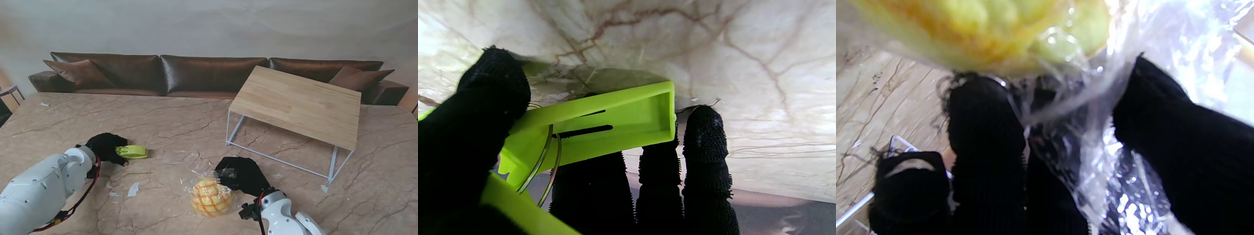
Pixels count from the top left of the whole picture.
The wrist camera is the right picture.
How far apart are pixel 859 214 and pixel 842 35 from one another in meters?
0.261

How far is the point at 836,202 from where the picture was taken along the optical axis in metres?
0.226

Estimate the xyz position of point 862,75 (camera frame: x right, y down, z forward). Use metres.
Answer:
(-0.112, -0.025, 0.158)

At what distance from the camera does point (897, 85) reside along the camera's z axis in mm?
199

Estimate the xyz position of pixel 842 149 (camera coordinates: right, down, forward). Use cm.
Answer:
(-14.9, 2.4, 18.5)

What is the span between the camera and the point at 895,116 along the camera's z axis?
227mm

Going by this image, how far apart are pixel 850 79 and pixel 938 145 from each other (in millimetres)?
281

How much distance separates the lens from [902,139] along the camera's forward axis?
24.7cm

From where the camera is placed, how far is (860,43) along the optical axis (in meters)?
0.141

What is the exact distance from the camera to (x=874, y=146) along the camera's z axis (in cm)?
22.4

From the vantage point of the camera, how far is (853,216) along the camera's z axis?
282 millimetres

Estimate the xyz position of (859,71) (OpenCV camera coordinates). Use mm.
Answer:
(-110, -27, 152)

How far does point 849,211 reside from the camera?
262mm

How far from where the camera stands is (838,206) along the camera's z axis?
234mm
